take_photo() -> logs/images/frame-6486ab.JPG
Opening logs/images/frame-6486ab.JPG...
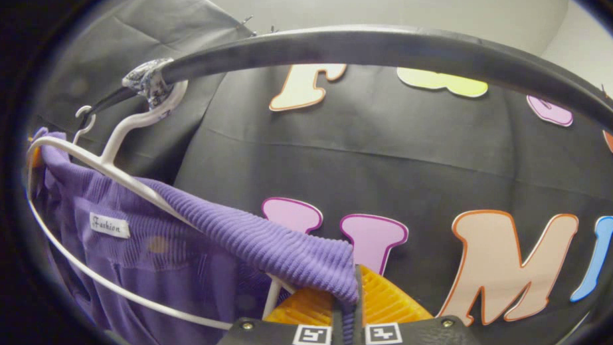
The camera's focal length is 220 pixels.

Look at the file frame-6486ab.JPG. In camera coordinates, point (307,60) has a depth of 3.1 inches.
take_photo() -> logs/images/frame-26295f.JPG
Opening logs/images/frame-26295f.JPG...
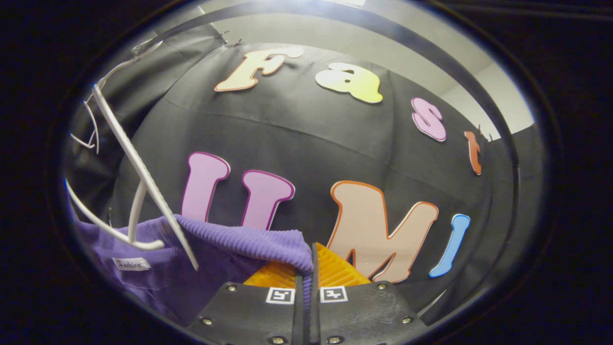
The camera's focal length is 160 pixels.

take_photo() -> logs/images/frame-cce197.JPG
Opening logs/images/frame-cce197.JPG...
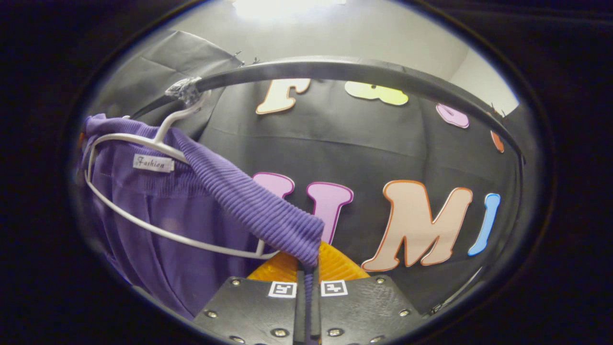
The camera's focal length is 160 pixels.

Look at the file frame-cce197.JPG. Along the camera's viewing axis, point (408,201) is 12.9 inches out.
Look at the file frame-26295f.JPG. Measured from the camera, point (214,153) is 14.1 inches away.
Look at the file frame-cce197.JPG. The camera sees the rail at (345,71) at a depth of 3.2 inches.
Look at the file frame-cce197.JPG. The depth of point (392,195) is 13.5 inches.
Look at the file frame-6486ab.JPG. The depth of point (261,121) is 21.5 inches.
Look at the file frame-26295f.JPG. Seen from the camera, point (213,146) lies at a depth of 14.3 inches.
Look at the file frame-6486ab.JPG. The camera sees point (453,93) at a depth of 14.6 inches.
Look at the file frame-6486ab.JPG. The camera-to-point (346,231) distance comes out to 14.7 inches.
